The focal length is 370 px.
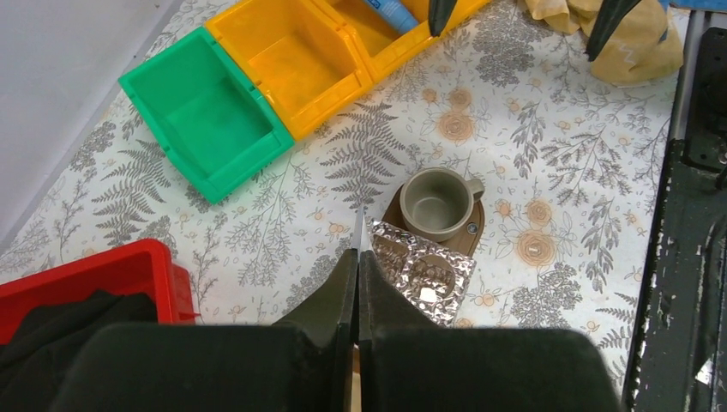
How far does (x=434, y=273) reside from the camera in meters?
0.293

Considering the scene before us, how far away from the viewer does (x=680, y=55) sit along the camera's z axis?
44.9 centimetres

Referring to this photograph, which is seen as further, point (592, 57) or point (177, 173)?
point (177, 173)

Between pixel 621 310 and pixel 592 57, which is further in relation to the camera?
pixel 621 310

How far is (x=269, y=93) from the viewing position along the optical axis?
405mm

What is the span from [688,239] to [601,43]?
1.128 feet

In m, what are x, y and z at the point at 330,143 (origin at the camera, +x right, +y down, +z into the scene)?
(-0.044, -0.083, 0.464)

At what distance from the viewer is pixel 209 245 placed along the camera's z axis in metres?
0.432

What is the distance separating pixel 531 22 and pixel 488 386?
0.583 m

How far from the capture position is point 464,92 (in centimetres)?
47.1

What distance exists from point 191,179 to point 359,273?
346 mm

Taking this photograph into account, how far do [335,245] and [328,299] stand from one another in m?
0.327

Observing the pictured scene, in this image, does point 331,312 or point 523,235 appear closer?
point 331,312

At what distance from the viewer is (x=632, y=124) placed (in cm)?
43.5

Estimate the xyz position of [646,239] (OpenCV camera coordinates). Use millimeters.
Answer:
(301, 32, 389)

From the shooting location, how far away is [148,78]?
1.442 ft

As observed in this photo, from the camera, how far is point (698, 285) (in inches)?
14.53
